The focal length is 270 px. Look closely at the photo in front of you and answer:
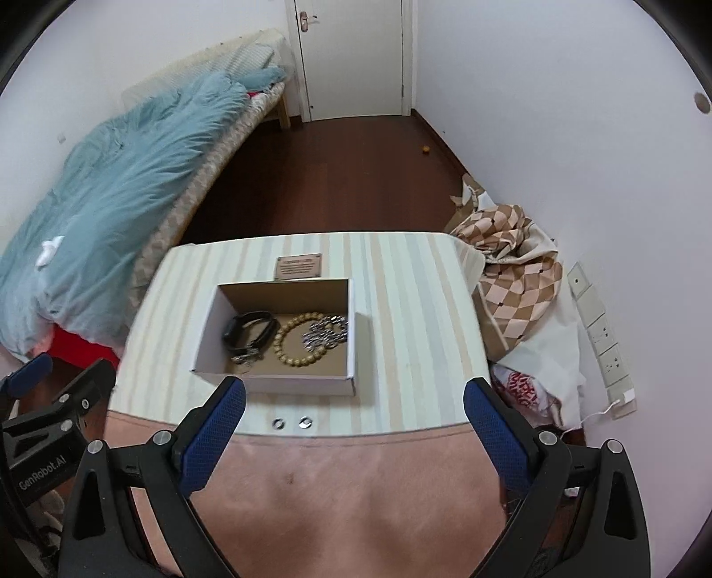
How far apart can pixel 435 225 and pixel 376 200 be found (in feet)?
1.004

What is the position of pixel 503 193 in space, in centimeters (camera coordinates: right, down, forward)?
(61.4, -44.8, 94.8)

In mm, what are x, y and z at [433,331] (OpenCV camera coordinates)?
(104, 38, 350)

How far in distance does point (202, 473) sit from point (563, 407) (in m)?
0.697

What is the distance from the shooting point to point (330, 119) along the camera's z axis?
1.962 m

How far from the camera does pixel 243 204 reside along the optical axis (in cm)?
128.6

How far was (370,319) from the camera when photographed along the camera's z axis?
1.197ft

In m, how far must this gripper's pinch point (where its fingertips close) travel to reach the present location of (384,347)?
0.216

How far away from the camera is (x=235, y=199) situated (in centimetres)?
132.6

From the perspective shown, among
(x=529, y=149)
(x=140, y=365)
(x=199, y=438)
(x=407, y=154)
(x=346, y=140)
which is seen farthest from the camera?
(x=346, y=140)

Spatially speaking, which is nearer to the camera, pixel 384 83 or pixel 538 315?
pixel 538 315

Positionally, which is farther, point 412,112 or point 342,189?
point 412,112

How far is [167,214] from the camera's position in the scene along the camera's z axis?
550 millimetres

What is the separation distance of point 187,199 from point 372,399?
701 millimetres

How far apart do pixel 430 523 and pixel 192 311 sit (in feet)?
1.449

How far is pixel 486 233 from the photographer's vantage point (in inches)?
27.42

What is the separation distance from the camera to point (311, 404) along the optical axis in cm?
30.4

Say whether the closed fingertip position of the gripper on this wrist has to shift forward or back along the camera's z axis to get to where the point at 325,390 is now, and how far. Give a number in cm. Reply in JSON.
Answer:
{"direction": "forward", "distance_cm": 15.6}

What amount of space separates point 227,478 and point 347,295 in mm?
273

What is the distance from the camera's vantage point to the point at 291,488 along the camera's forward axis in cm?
24.8

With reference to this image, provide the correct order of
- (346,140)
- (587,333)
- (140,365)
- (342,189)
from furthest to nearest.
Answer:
1. (346,140)
2. (342,189)
3. (587,333)
4. (140,365)

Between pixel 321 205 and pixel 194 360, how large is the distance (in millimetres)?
1093

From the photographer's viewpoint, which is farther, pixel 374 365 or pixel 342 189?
pixel 342 189

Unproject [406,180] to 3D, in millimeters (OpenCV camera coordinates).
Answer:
(277, -639, 1327)

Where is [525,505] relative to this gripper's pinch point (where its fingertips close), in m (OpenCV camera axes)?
(0.039, 0.010, -0.089)

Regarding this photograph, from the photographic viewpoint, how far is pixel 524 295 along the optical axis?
2.089ft

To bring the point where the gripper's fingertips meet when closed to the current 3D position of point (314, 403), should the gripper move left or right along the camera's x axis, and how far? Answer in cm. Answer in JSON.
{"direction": "left", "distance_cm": 4.7}
